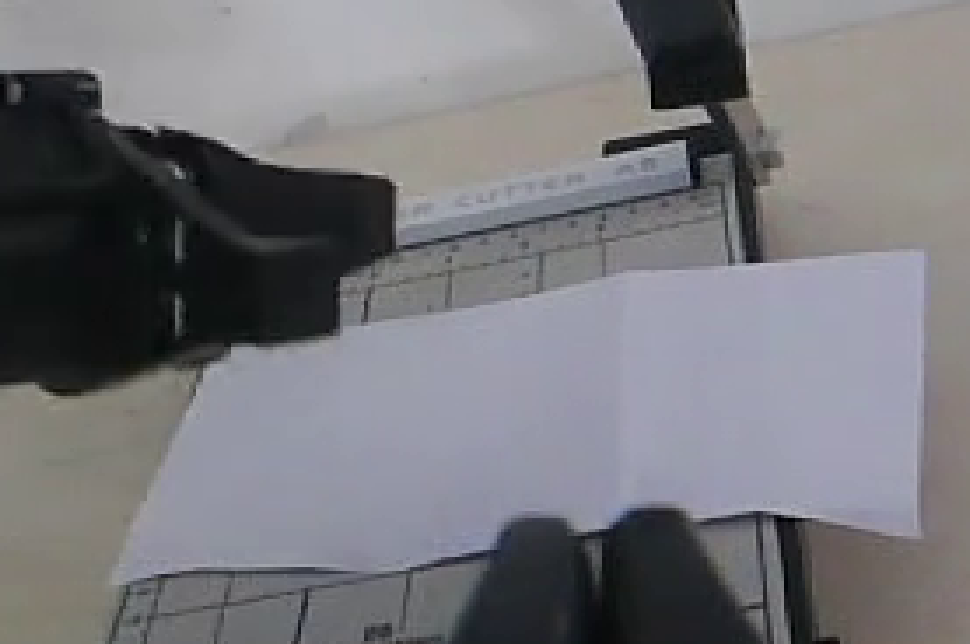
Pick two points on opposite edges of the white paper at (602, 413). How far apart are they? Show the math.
True size ~ 21.7 cm
Edges: (178, 441), (922, 392)
Size in the image = sqrt((922 - 178)**2 + (441 - 392)**2) = 746 px
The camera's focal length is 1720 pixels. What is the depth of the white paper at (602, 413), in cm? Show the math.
Depth = focal length * true size / size in the image = 1720 * 21.7 / 746 = 50.0 cm
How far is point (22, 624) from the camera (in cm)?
51.6
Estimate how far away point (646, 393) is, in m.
0.470
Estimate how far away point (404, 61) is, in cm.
70.6
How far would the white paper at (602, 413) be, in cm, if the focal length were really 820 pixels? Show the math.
Depth = focal length * true size / size in the image = 820 * 21.7 / 746 = 23.9 cm
